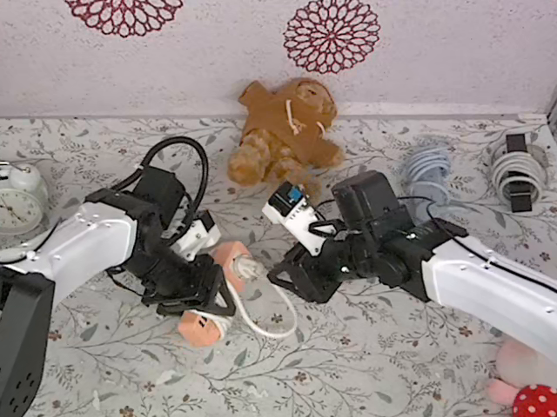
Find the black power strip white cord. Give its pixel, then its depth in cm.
(519, 174), 106.3 cm
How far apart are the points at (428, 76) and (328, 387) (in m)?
0.633
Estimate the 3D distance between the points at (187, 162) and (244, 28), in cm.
25.9
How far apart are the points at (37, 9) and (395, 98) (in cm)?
68.5
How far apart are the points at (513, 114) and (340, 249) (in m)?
0.691
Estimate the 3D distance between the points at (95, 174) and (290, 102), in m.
0.370
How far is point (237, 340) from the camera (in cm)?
95.4
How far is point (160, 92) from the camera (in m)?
1.239
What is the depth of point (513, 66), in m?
1.200
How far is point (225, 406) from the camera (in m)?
0.889
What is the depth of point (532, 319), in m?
0.541
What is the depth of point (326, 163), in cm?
116.1
